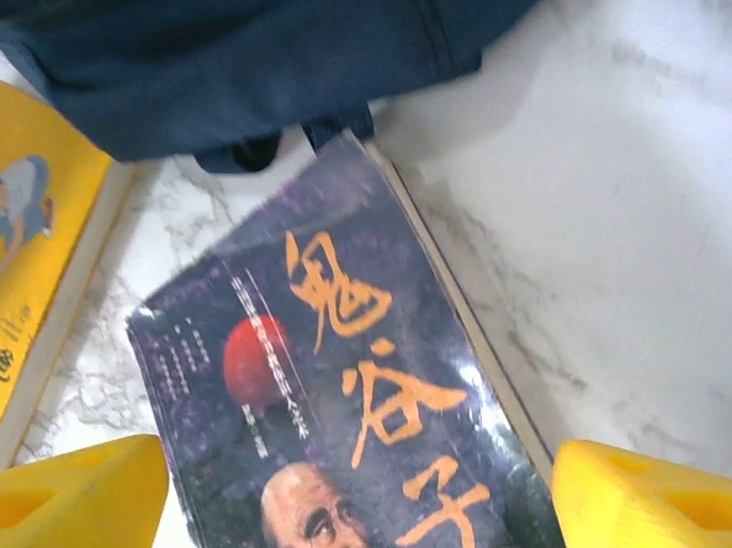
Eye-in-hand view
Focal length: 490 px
Query: Distance of the surface at [288, 150] from the lens?
Result: 8.5 inches
Query: Depth to the surface at [46, 56], please.
Result: 7.2 inches
Query: How far is the surface at [423, 346] from me, looking through this camera?
Result: 6.2 inches
Query: For this image, determine the depth of the surface at [141, 0].
Result: 6.2 inches
